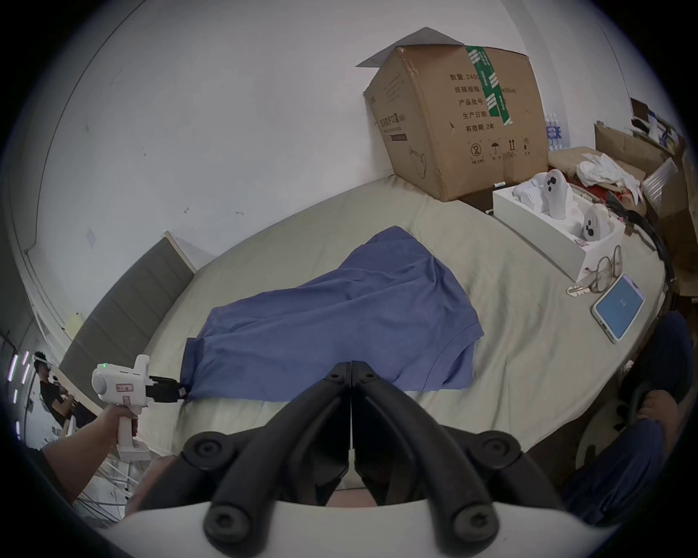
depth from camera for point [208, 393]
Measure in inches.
12.0 in
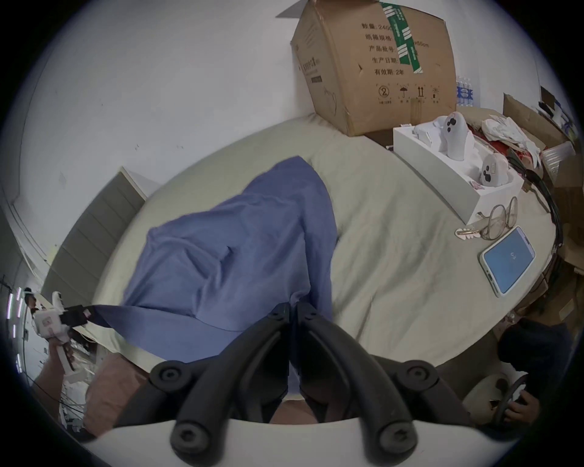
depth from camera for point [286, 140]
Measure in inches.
24.8 in
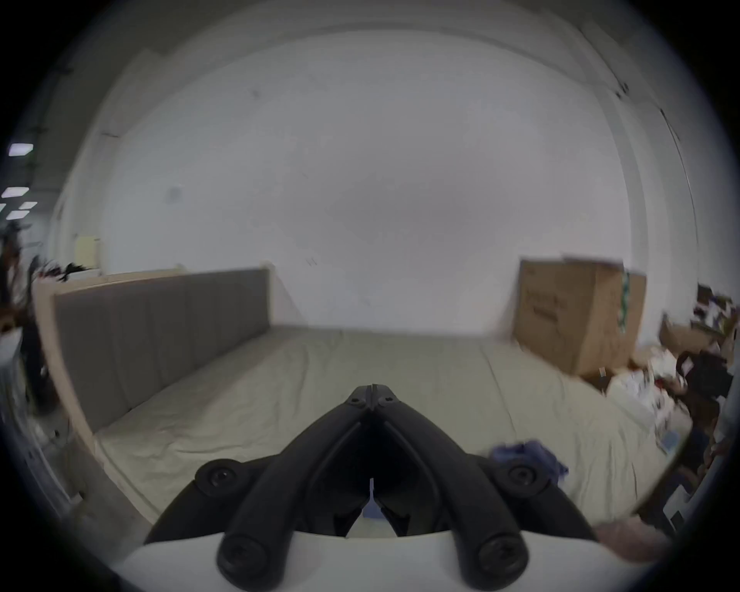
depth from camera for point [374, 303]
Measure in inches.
48.4 in
